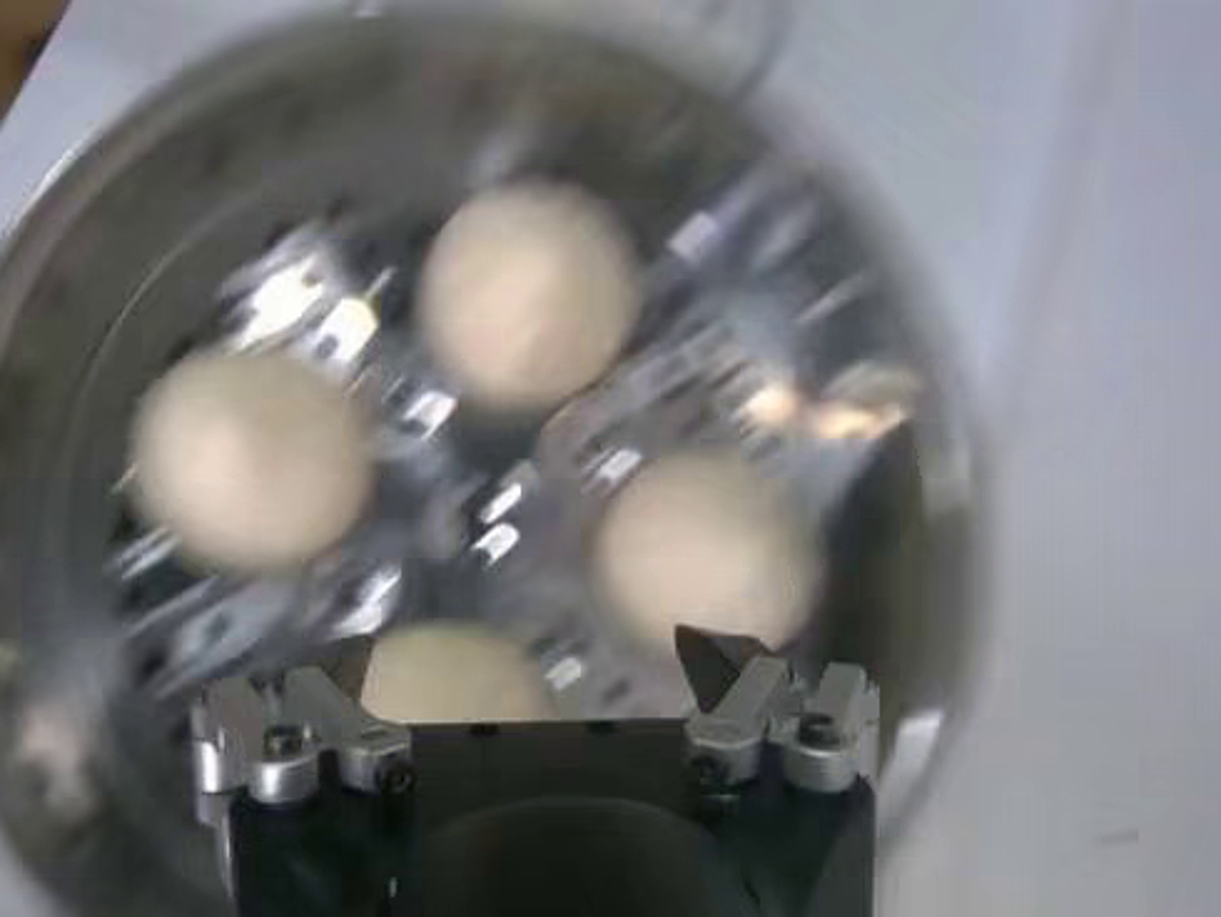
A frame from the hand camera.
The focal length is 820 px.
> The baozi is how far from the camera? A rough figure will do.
approximately 252 mm
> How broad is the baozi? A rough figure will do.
approximately 74 mm
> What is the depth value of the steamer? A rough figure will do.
approximately 227 mm
